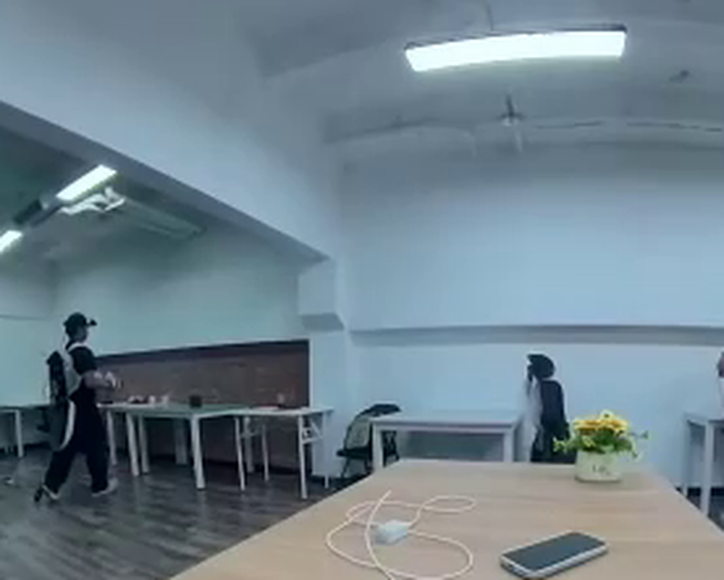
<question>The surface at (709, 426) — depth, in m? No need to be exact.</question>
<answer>1.89 metres</answer>
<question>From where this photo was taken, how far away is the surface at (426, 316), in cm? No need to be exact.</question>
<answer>346 centimetres</answer>
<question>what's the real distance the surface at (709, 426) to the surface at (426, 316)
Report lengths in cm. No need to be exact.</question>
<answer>245 centimetres</answer>
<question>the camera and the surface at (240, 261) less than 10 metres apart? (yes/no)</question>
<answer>Yes</answer>
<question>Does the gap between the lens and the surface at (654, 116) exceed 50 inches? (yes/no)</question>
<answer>Yes</answer>
